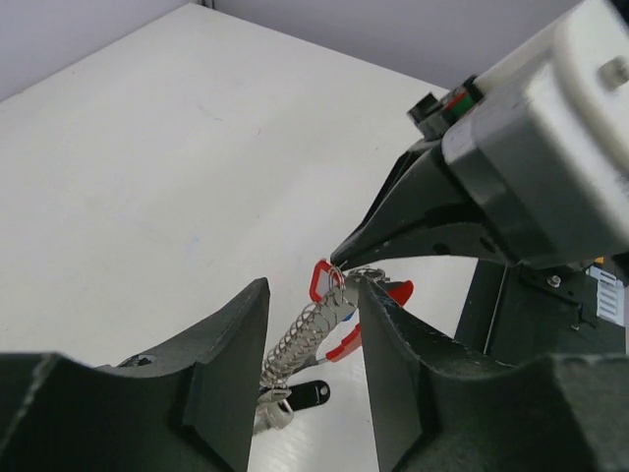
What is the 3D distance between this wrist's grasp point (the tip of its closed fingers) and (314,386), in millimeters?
236

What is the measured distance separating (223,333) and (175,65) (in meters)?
0.683

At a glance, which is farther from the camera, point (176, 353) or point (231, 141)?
point (231, 141)

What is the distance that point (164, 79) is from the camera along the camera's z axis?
62.5 centimetres

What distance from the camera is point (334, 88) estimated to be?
0.649 m

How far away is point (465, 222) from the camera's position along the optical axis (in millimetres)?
152

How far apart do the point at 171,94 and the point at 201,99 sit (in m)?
0.050

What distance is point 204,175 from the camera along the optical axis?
506mm

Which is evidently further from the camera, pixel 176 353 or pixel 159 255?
pixel 159 255

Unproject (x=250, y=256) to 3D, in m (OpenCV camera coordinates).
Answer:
(-0.075, 0.016, 0.437)

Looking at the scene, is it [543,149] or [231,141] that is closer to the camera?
[543,149]

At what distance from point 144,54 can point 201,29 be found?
0.129 m

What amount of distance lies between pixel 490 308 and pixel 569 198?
0.386 meters

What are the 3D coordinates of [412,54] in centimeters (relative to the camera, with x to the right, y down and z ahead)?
(17.8, -35.0, 71.6)

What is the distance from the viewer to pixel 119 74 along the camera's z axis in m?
0.623

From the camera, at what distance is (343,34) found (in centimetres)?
74.9

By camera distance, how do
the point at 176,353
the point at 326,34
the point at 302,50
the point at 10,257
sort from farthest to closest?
1. the point at 326,34
2. the point at 302,50
3. the point at 10,257
4. the point at 176,353

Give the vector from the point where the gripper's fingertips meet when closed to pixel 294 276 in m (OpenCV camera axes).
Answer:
(-0.023, 0.021, 0.276)

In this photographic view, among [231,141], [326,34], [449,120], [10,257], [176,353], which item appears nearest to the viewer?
[176,353]

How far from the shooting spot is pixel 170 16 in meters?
0.750

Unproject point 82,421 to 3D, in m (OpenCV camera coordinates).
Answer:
(-0.022, 0.017, 0.036)

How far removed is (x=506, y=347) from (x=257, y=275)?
27.3cm

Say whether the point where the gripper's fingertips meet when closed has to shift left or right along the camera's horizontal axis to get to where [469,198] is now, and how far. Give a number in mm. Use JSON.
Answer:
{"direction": "right", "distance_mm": 57}

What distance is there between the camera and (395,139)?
0.583 m

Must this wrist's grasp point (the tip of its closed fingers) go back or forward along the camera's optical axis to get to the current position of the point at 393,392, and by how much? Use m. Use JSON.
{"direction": "back", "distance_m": 0.072}

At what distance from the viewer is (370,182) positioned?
52.3 centimetres

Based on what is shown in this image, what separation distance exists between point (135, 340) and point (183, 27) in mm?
626
